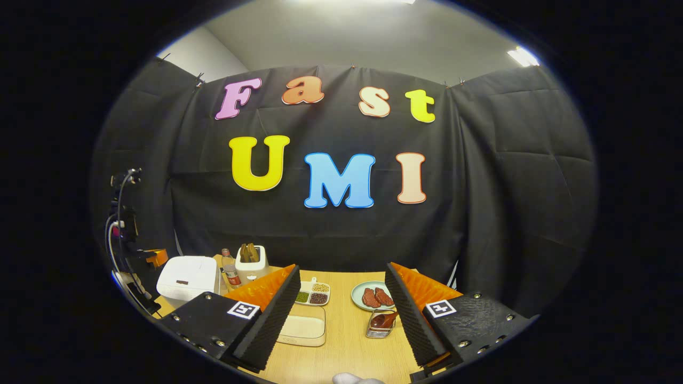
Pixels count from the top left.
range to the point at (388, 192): 87.9 cm
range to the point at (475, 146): 77.9 cm
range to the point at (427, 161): 88.7 cm
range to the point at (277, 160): 80.5 cm
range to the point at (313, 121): 81.9 cm
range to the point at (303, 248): 86.3 cm
